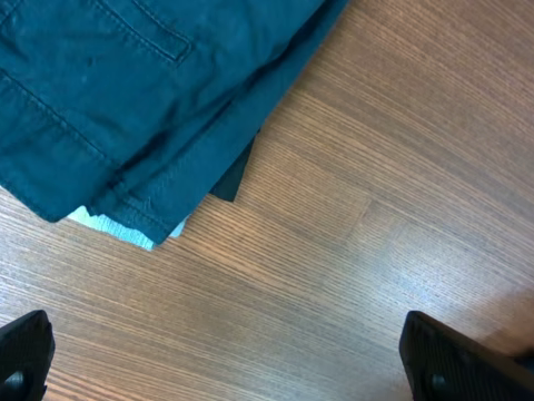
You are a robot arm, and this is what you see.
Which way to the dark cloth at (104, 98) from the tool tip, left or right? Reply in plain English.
left
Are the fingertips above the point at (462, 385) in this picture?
Yes.
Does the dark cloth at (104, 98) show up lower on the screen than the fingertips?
No.
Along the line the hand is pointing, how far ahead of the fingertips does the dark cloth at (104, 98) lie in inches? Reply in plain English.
Around 3.7 inches forward.
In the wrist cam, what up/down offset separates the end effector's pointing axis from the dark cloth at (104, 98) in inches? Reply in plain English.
Approximately 1.7 inches up.
